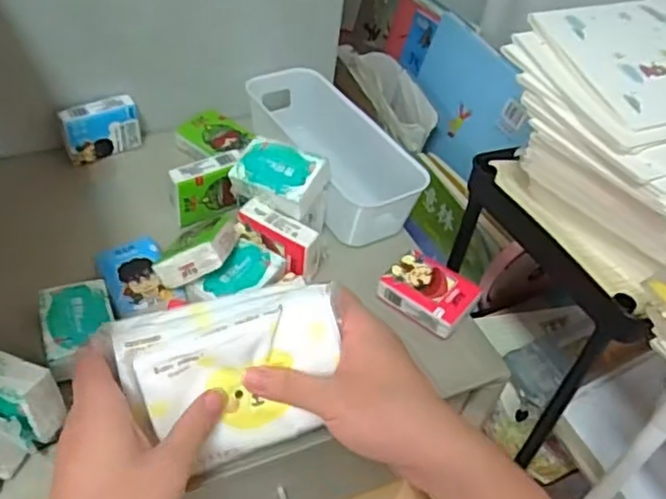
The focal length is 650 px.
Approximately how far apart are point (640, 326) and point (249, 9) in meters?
0.498

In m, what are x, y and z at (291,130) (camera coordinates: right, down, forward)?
(-0.048, -0.135, 0.740)

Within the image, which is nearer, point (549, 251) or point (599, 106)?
point (599, 106)

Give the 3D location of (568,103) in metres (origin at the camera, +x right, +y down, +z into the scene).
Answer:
(0.174, -0.108, 0.493)

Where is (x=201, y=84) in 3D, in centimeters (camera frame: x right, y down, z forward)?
(-14.6, -18.4, 71.9)

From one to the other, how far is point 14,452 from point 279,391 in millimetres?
174

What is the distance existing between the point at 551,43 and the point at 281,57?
314 mm

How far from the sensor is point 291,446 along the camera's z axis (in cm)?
44.8

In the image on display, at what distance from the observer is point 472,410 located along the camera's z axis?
58.4 cm

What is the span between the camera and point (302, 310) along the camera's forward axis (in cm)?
41.3

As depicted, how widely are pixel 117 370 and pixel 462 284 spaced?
1.000 ft

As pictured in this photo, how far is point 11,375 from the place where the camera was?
412 millimetres

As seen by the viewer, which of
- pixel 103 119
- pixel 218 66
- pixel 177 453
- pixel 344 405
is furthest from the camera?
pixel 218 66

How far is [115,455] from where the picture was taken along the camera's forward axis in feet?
1.095

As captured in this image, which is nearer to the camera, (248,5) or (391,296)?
(391,296)

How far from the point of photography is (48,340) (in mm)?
466

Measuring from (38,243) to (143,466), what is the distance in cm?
35.6

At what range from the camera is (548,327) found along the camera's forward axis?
714 millimetres

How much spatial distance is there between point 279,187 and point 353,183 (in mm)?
160

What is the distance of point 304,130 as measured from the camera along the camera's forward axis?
0.731m

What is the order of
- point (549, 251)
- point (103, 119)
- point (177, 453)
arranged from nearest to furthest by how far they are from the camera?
1. point (177, 453)
2. point (549, 251)
3. point (103, 119)

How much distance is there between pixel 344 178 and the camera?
698 millimetres
